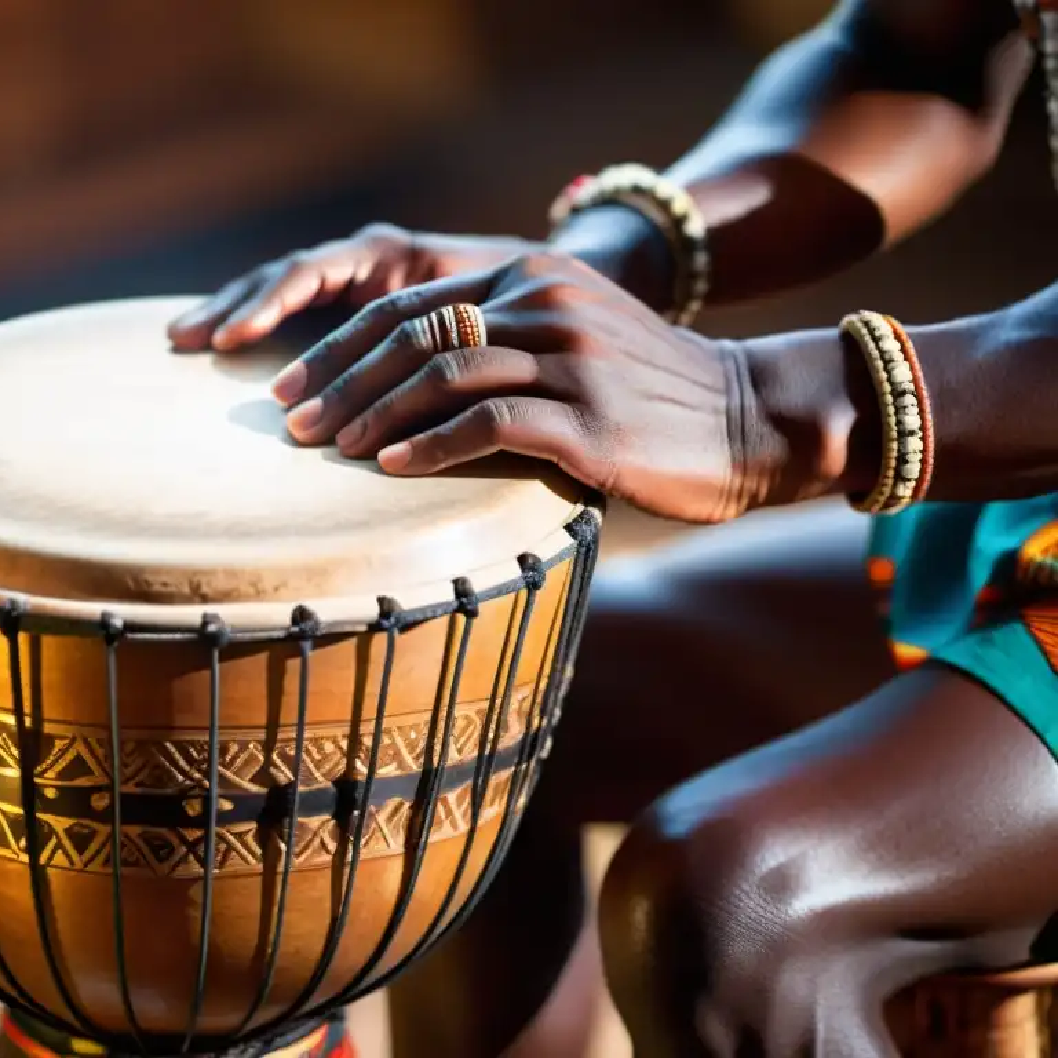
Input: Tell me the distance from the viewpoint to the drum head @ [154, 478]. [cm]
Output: 105.3 centimetres
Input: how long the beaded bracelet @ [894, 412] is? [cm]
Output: 7.9 centimetres
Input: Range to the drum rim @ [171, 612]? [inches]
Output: 39.0 inches
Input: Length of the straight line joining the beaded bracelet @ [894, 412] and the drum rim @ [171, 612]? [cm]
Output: 31.1 centimetres
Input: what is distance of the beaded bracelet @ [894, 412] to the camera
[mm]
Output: 1092 millimetres
